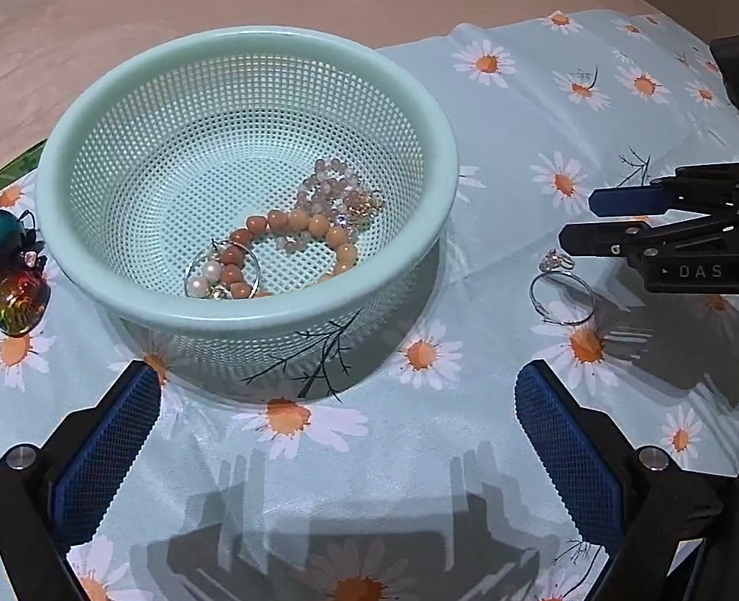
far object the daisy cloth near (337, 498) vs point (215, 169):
Point (215, 169)
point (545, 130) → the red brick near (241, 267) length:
Not found
